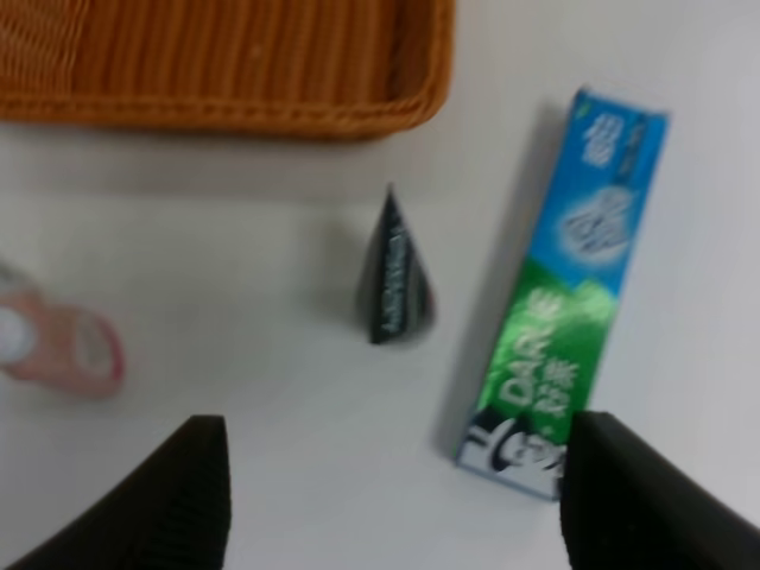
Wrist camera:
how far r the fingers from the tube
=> 225 millimeters
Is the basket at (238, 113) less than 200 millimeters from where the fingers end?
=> no
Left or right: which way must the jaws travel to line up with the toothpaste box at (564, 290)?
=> right
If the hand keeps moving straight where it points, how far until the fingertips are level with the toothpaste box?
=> 263 millimeters
